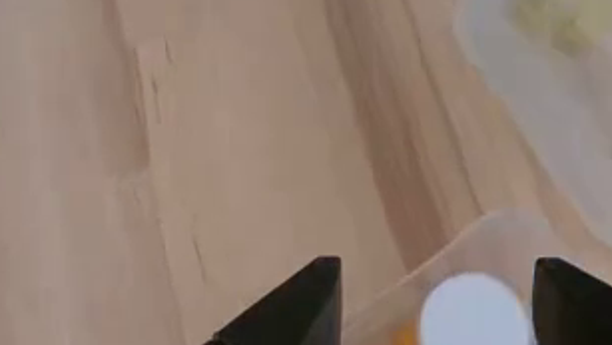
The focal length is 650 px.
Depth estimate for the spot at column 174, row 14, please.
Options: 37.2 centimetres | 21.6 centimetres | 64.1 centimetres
37.2 centimetres
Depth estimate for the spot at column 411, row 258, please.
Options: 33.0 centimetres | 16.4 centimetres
33.0 centimetres
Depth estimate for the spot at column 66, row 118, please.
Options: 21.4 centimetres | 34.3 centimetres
34.3 centimetres
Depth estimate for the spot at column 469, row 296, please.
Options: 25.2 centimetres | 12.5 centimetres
25.2 centimetres
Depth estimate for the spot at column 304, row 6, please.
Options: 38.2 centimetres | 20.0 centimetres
38.2 centimetres
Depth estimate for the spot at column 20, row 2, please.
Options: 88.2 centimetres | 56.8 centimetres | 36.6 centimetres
36.6 centimetres
